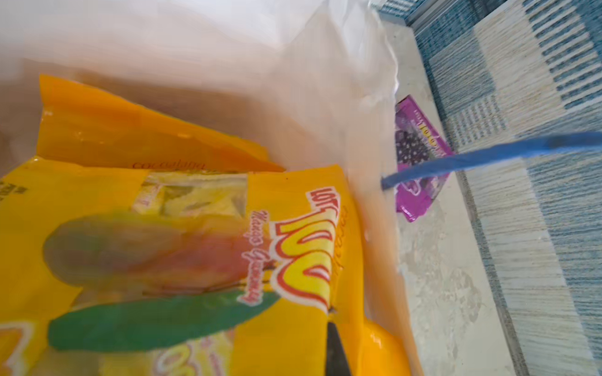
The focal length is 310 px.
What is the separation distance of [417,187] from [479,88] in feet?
0.946

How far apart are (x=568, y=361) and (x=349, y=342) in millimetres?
630

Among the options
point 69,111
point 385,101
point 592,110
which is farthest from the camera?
point 592,110

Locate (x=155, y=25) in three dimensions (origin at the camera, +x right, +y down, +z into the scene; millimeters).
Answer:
(-71, -75, 151)

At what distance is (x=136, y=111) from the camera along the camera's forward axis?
15.6 centimetres

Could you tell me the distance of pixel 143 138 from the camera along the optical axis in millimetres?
161

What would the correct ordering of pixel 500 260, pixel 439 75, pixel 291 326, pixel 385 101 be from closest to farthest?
1. pixel 291 326
2. pixel 385 101
3. pixel 500 260
4. pixel 439 75

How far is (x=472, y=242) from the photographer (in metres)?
0.558

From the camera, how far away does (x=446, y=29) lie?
0.620 meters

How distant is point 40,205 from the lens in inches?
4.71

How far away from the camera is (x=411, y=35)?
0.625m

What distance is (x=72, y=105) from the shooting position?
0.492 ft

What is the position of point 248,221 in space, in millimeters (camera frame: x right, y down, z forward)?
(-18, 11, 113)

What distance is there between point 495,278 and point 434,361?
9.09 inches

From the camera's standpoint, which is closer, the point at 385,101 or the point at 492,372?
the point at 385,101

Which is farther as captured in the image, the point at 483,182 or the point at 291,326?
the point at 483,182

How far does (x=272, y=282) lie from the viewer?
90 millimetres

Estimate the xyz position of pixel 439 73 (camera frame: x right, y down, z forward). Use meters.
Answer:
(0.304, -0.237, 0.646)

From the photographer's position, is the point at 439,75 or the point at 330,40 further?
the point at 439,75

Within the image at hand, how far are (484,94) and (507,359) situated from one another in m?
0.443

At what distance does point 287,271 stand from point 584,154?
22.27 inches

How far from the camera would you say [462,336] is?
0.492m

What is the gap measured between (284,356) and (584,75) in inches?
23.34
